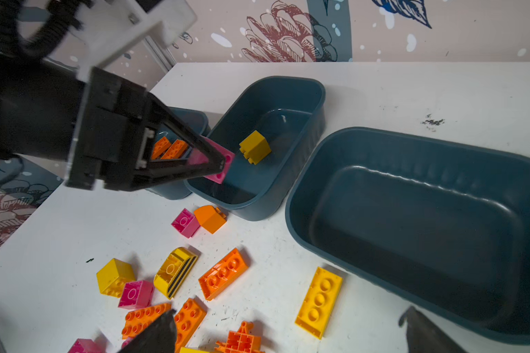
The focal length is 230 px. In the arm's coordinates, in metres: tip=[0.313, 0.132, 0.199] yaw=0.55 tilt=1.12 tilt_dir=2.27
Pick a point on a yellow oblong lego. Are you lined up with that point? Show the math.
Yellow oblong lego: at (316, 308)
Going straight down, the gripper lands at: (342, 350)
Offset right in the image ≈ -0.022 m
Offset up in the image ≈ 0.036 m
Image right, in the arm's axes = (cos(yaw), sin(yaw)) = (cos(0.55), sin(0.55)) = (0.853, 0.523)
Image up, in the arm's axes = (-sin(yaw), cos(yaw)) = (-0.523, 0.853)
Move = offset right × image right + offset up × image up = -0.022 × (0.853, 0.523) + 0.036 × (-0.523, 0.853) = (-0.038, 0.019) m
New position = tip + move = (0.313, 0.132) + (-0.038, 0.019) = (0.275, 0.151) m
Length of the move = √((-0.038)² + 0.019²) = 0.042 m
Lined up (within 0.02 m)? 0.042 ≥ 0.02, so no
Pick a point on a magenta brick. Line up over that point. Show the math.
Magenta brick: at (138, 290)
Going straight down, the gripper lands at: (342, 350)
Offset right in the image ≈ -0.277 m
Offset up in the image ≈ 0.071 m
Image right, in the arm's axes = (cos(yaw), sin(yaw)) = (cos(0.55), sin(0.55)) = (0.853, 0.523)
Image up, in the arm's axes = (-sin(yaw), cos(yaw)) = (-0.523, 0.853)
Move = offset right × image right + offset up × image up = -0.277 × (0.853, 0.523) + 0.071 × (-0.523, 0.853) = (-0.273, -0.084) m
New position = tip + move = (0.313, 0.132) + (-0.273, -0.084) = (0.040, 0.048) m
Length of the move = √((-0.273)² + (-0.084)²) = 0.286 m
Lined up before moving (within 0.02 m)? 0.286 ≥ 0.02, so no
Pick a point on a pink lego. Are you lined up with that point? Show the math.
Pink lego: at (186, 223)
Going straight down, the gripper lands at: (342, 350)
Offset right in the image ≈ -0.219 m
Offset up in the image ≈ 0.160 m
Image right, in the arm's axes = (cos(yaw), sin(yaw)) = (cos(0.55), sin(0.55)) = (0.853, 0.523)
Image up, in the arm's axes = (-sin(yaw), cos(yaw)) = (-0.523, 0.853)
Move = offset right × image right + offset up × image up = -0.219 × (0.853, 0.523) + 0.160 × (-0.523, 0.853) = (-0.270, 0.022) m
New position = tip + move = (0.313, 0.132) + (-0.270, 0.022) = (0.043, 0.154) m
Length of the move = √((-0.270)² + 0.022²) = 0.271 m
Lined up (within 0.02 m)? 0.271 ≥ 0.02, so no
